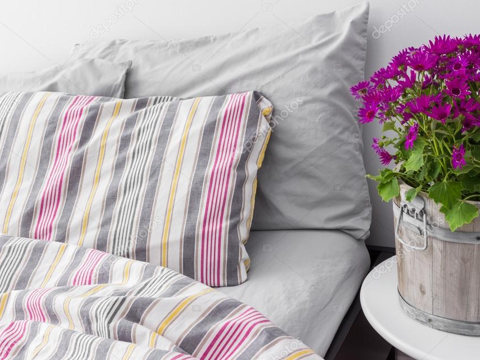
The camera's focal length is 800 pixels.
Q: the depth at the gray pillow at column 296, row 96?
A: 1703mm.
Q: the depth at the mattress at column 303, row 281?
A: 1551mm.
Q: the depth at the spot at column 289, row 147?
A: 1709mm.
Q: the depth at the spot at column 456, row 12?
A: 1698mm.
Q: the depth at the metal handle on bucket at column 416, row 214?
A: 1343mm.
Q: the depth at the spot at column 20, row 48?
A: 2253mm.
